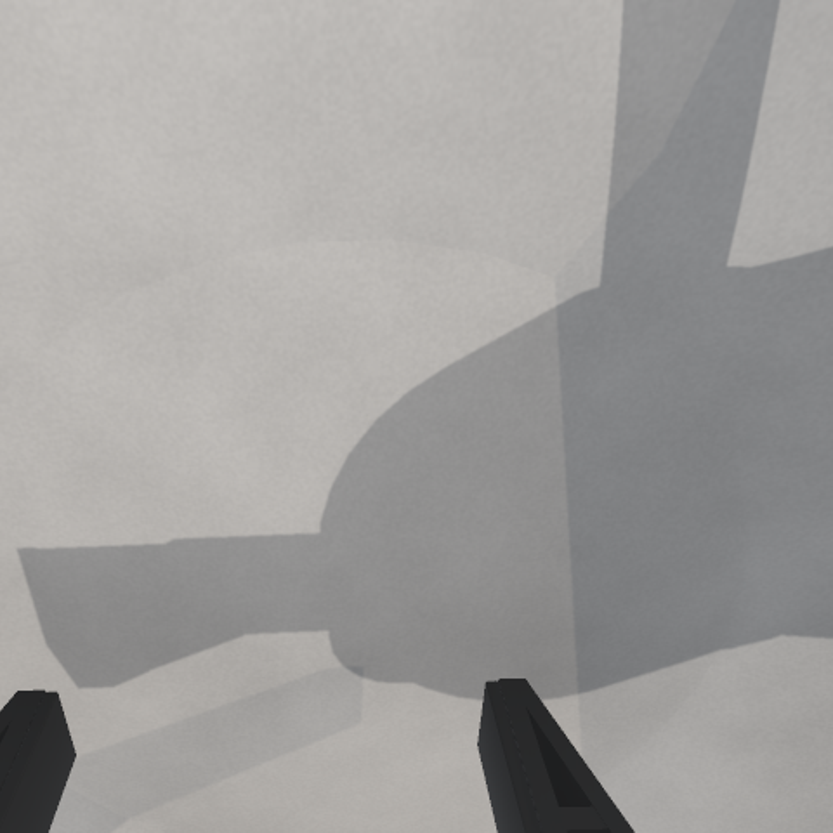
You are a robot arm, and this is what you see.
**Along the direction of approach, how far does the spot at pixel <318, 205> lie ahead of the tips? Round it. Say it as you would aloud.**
One centimetre

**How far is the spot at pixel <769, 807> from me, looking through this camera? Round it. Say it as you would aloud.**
Fourteen centimetres

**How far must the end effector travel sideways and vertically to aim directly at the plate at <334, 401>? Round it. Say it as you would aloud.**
Right: one centimetre, up: five centimetres

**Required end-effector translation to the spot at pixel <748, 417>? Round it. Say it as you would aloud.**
Right: seven centimetres, up: five centimetres, forward: one centimetre

